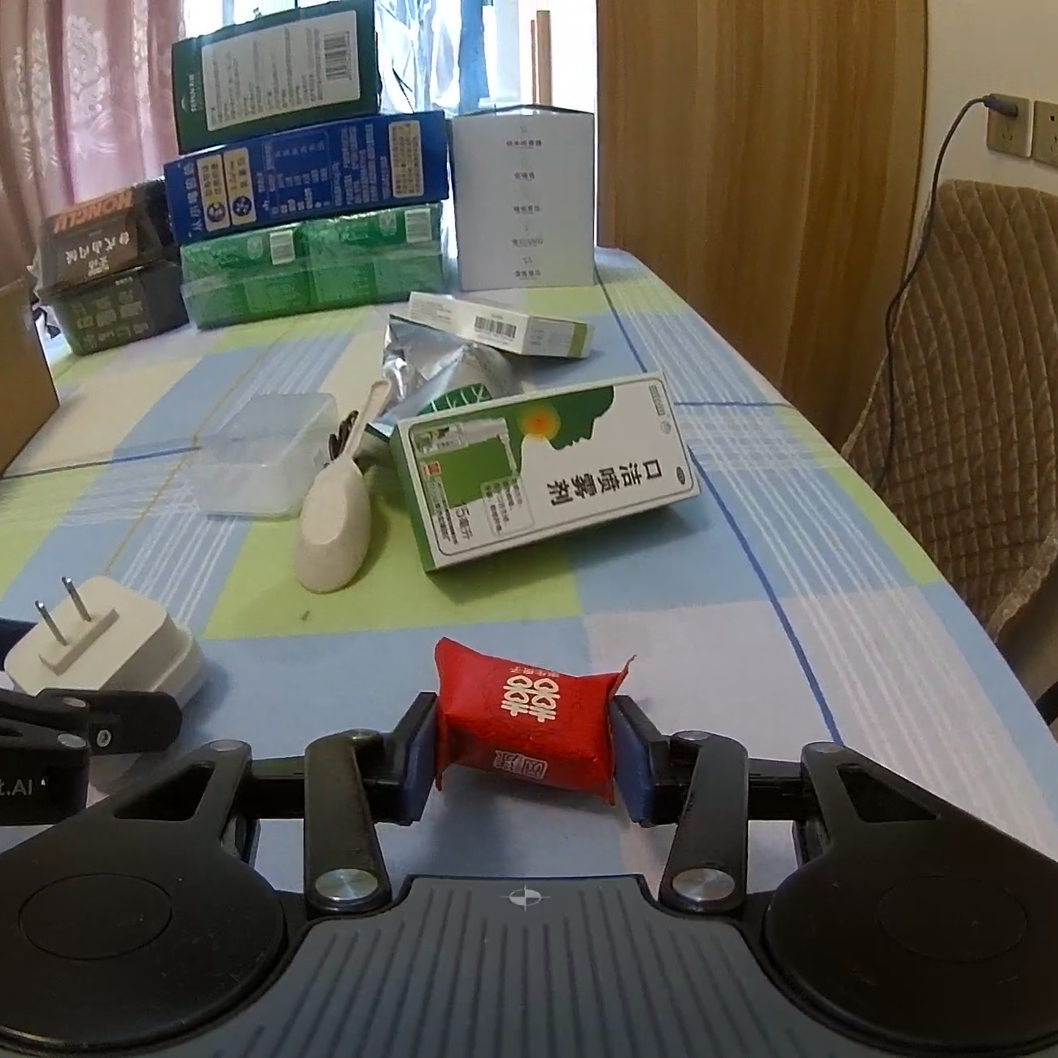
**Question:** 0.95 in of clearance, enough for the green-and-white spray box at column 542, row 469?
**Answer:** No.

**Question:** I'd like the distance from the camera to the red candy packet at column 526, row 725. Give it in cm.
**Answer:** Maybe 12.7 cm.

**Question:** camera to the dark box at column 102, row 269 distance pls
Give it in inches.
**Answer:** Maybe 17.9 in.

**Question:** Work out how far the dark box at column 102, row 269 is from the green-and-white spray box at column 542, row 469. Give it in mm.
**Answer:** Just about 555 mm.

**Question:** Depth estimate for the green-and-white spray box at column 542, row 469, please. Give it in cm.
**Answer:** 22.5 cm or so.

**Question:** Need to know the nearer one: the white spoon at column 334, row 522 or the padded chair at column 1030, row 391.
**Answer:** The nearer one is the white spoon.

